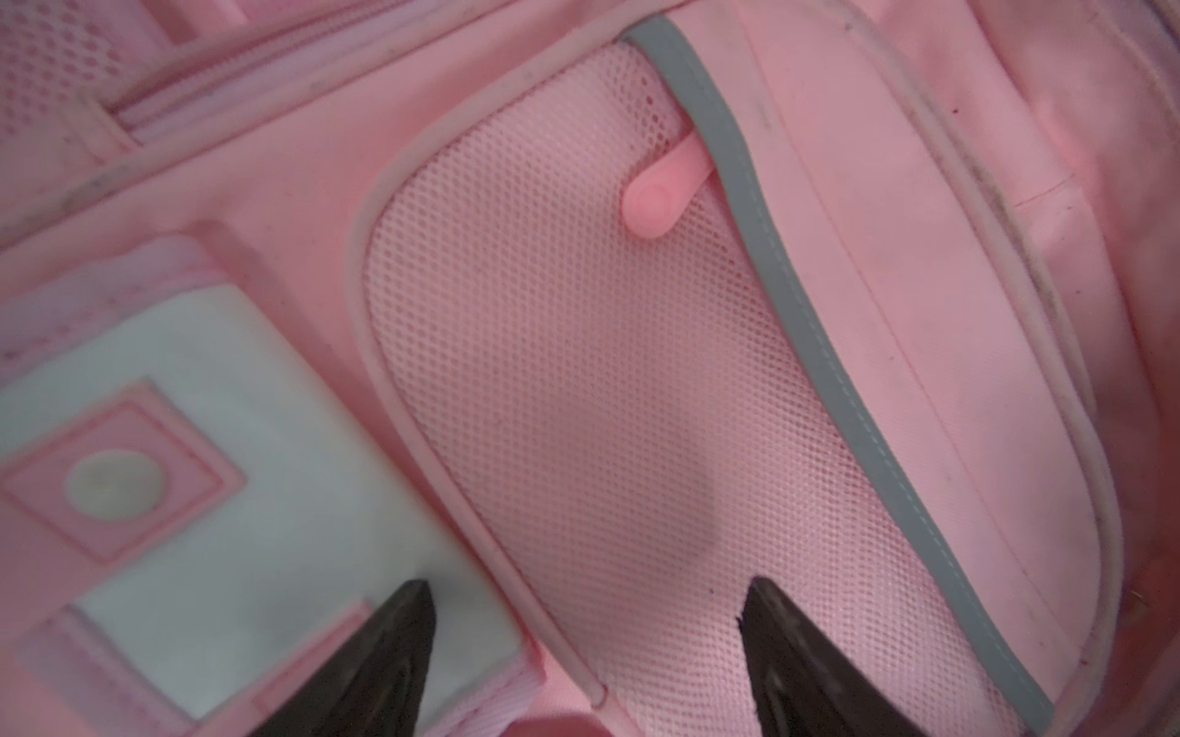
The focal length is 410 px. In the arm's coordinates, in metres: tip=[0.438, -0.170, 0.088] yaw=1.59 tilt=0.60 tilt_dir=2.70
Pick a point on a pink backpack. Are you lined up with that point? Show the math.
Pink backpack: at (587, 313)
Going straight down, the gripper lands at: (580, 588)
Error right in the picture ≈ 0.001 m
Error up in the picture ≈ 0.063 m
Picture right, in the arm's axes = (cos(yaw), sin(yaw)) = (cos(1.59), sin(1.59)) = (-0.019, 1.000)
Picture up, in the arm's axes = (-sin(yaw), cos(yaw)) = (-1.000, -0.019)
Move = error right × picture right + error up × picture up = 0.001 × (-0.019, 1.000) + 0.063 × (-1.000, -0.019) = (-0.063, 0.000) m
Goal = tip + move = (0.438, -0.170) + (-0.063, 0.000) = (0.375, -0.170) m
Distance to move = √((-0.063)² + 0.000²) = 0.063 m
Lined up (within 0.02 m)? 0.063 ≥ 0.02, so no
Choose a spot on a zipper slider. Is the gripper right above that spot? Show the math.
Zipper slider: at (657, 195)
Going straight down, the gripper lands at: (580, 588)
Error right in the picture ≈ 0.017 m
Error up in the picture ≈ 0.089 m
Picture right, in the arm's axes = (cos(yaw), sin(yaw)) = (cos(1.59), sin(1.59)) = (-0.019, 1.000)
Picture up, in the arm's axes = (-sin(yaw), cos(yaw)) = (-1.000, -0.019)
Move = error right × picture right + error up × picture up = 0.017 × (-0.019, 1.000) + 0.089 × (-1.000, -0.019) = (-0.089, 0.015) m
Goal = tip + move = (0.438, -0.170) + (-0.089, 0.015) = (0.349, -0.155) m
Distance to move = √((-0.089)² + 0.015²) = 0.090 m
Lined up (within 0.02 m)? 0.090 ≥ 0.02, so no
